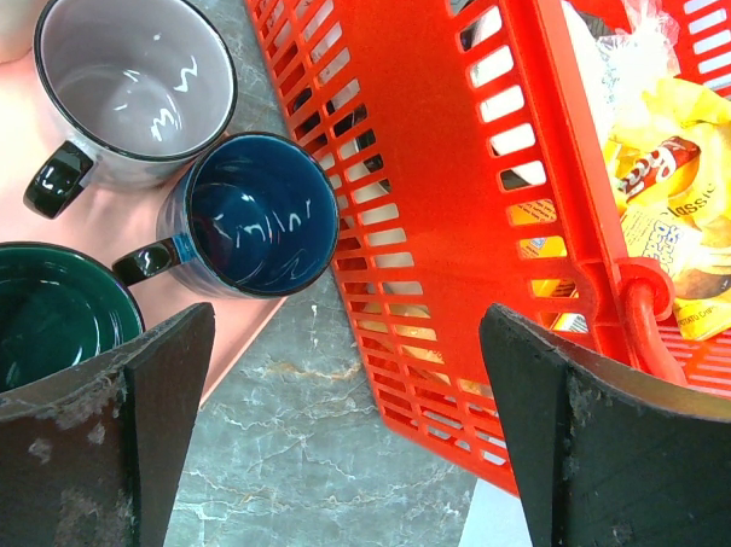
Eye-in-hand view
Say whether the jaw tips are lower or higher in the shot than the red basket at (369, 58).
The jaw tips are lower in the shot.
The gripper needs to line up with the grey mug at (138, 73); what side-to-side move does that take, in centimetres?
12.4 centimetres to the left, more or less.
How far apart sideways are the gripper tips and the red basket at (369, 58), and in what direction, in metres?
About 0.013 metres to the right, I think.
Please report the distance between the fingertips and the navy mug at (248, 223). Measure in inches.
Around 7.7 inches, I'd say.
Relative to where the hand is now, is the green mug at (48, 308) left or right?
Left, no doubt.
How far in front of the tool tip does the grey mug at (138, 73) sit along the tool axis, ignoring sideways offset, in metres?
Approx. 0.186 metres.
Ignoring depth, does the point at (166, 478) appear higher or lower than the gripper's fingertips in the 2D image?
In the 2D image, the point at (166, 478) appears lower than the gripper's fingertips.
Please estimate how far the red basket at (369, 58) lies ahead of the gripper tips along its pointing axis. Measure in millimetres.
About 160 millimetres, forward only.
